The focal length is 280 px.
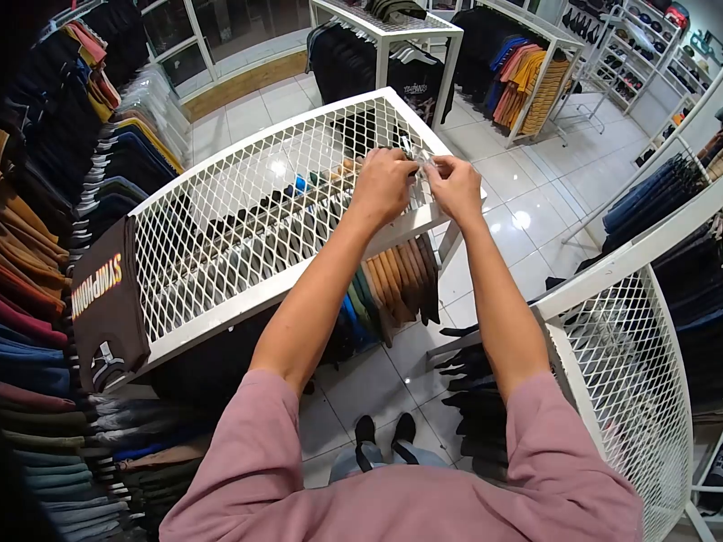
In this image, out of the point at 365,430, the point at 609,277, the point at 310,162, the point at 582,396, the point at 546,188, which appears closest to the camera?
the point at 609,277

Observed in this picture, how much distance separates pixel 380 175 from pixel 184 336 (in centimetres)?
41.7

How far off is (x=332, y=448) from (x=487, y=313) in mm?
1267

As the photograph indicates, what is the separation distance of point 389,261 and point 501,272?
350 mm

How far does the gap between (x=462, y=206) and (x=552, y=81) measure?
184.4 centimetres

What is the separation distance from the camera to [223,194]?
508 mm

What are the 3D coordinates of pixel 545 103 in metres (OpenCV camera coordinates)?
(1.278, -1.229, 1.404)

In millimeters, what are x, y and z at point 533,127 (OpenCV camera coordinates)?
(1337, -1167, 1691)

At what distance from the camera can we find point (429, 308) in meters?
0.797

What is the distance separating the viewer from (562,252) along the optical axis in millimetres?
1559

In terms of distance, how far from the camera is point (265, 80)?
229.2cm

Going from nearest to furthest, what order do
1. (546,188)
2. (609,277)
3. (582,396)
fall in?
(609,277) < (582,396) < (546,188)

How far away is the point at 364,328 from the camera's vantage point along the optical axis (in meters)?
0.740

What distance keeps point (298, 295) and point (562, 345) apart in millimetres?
410

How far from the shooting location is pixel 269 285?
0.424 metres

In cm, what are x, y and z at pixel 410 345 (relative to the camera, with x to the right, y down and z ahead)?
(25.0, 39.2, 141.3)

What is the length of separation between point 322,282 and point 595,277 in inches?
14.70

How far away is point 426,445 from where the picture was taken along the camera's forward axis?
3.977ft

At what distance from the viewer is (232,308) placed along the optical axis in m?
0.418

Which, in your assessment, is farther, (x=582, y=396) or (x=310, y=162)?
(x=310, y=162)

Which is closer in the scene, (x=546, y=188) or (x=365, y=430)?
(x=365, y=430)

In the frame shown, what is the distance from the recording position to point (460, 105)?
2098 mm

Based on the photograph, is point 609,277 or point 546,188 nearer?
point 609,277
